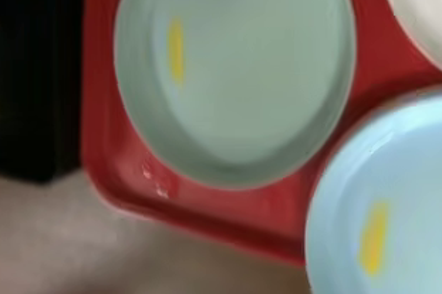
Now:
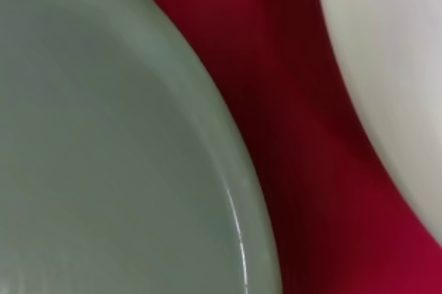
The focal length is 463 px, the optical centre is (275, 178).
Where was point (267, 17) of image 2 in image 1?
out of view
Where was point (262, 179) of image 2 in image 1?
[356, 17]
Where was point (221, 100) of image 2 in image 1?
out of view
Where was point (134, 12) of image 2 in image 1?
out of view
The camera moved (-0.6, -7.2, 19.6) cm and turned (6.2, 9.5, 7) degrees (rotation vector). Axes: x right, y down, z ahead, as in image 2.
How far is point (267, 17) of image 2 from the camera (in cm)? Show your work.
Same point in image 1: out of view, so can't triangulate
Depth ≈ 10.5 cm
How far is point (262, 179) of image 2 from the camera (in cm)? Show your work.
Same point in image 1: (356, 17)
Lens distortion: small
Corrected for the turn = (356, 17) rotated by (-6.2, -9.5, -7) degrees = (261, 69)
Disparity in y = 69 - 179 = -110 px
Pixels from centre = 69 - 178 = -109 px
Depth = (focal length × move down - pixels from centre × move ahead) / disparity = (463 × (-7.2) - (-109) × 19.6) / (-110) = (-3333.6 - (-2136.4)) / (-110) = -1197.2 / (-110) = 10.9 cm
